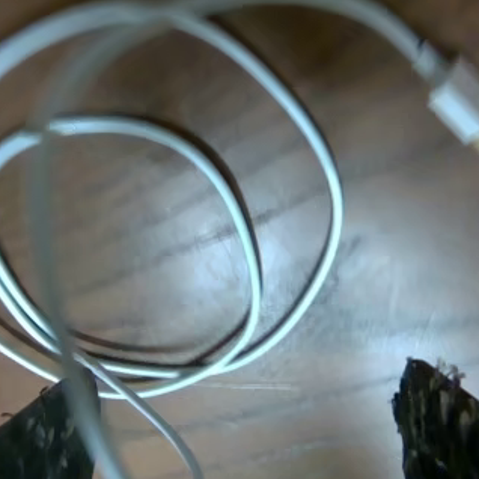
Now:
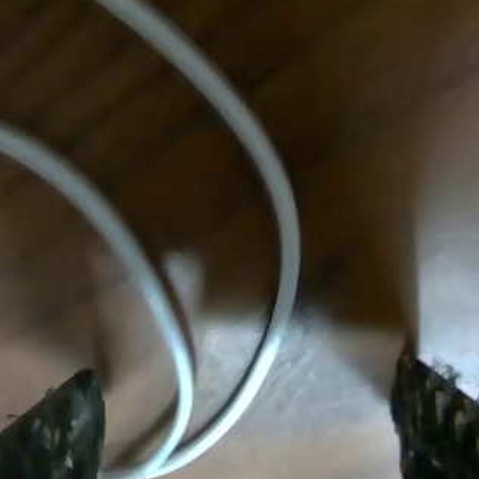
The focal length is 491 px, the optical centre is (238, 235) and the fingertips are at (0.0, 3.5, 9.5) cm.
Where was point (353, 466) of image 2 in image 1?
[351, 380]
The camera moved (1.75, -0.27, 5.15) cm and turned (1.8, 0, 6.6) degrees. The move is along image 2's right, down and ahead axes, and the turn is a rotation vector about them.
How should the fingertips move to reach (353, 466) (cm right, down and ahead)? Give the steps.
In image 1: (351, 380)
Lens distortion: small
Without the rotation = (351, 380) rotated by (-1.8, 0, -6.6) degrees = (369, 383)
Shift in y = 383 - 466 = -83 px
Pixels from centre = 383 - 235 = 148 px
Depth = (focal length * move down - pixels from centre * move ahead) / shift = (491 * (-0.27) - 148 * 5.15) / (-83) = (-132.57 - 762.2) / (-83) = -894.77 / (-83) = 10.8 cm
Right of the camera = (x - centre x) * depth / focal length = (353 - 238) * 10.8 / 491 = 2.5 cm
Down from the camera = (y - centre y) * depth / focal length = (466 - 235) * 10.8 / 491 = 5.1 cm
Offset = (right, down, depth) - fingertips = (2.5, 5.1, 10.8) - (0.0, 3.5, 9.5) = (2.5, 1.6, 1.3) cm
Would the fingertips close on that exact spot? no
